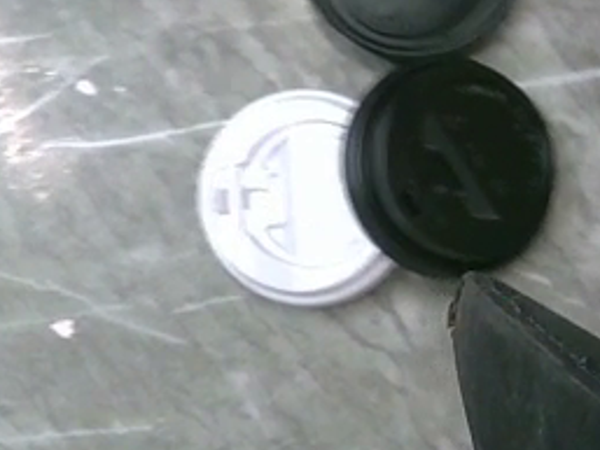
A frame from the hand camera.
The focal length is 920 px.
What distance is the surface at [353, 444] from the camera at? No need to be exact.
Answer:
40 centimetres
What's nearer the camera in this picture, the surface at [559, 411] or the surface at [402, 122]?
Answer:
The surface at [559, 411]
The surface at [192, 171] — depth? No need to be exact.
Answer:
40 centimetres
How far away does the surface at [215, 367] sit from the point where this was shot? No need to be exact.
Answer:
40 centimetres
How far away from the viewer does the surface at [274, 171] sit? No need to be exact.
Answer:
37 centimetres
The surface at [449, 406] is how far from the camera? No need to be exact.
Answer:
40 centimetres
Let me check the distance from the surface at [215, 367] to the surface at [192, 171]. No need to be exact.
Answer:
9 centimetres
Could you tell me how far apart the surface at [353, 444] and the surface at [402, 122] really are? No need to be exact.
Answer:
14 centimetres
